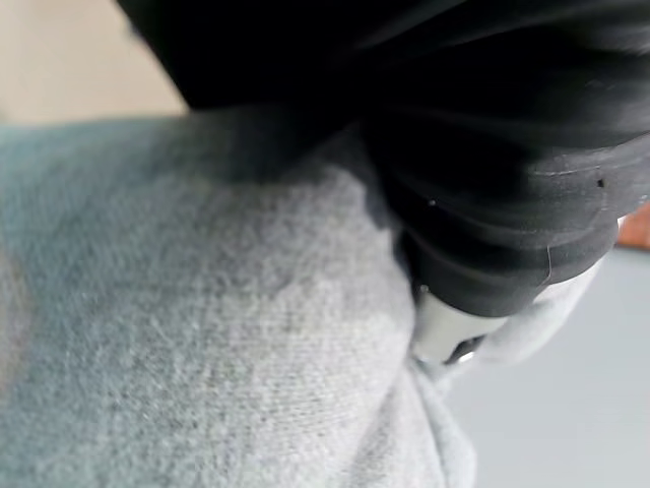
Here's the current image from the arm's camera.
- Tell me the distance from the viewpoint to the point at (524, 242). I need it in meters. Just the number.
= 0.056
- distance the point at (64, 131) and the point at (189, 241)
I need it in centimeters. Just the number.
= 3.7
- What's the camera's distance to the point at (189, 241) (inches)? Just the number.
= 2.3
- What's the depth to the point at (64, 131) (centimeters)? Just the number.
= 6.4
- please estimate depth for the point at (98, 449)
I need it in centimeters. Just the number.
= 5.0
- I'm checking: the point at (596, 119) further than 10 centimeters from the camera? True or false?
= False
